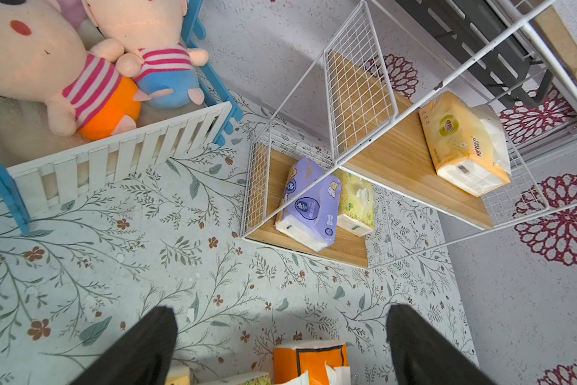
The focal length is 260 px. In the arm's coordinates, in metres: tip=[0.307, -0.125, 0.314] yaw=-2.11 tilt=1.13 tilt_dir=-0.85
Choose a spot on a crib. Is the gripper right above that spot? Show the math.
Crib: at (115, 159)
Where the gripper would land: (149, 339)
Gap right in the picture ≈ -0.094 m
Gap up in the picture ≈ 0.180 m
Picture right, in the arm's axes = (cos(yaw), sin(yaw)) = (cos(-2.11), sin(-2.11)) = (-0.513, -0.858)
Picture up, in the arm's axes = (-sin(yaw), cos(yaw)) = (0.858, -0.513)
Move = gap right × picture right + gap up × picture up = -0.094 × (-0.513, -0.858) + 0.180 × (0.858, -0.513) = (0.203, -0.012) m
New position = tip + move = (0.307, -0.125) + (0.203, -0.012) = (0.510, -0.137) m
Length of the move = √(0.203² + (-0.012)²) = 0.203 m
Lined up (within 0.02 m)? 0.203 ≥ 0.02, so no
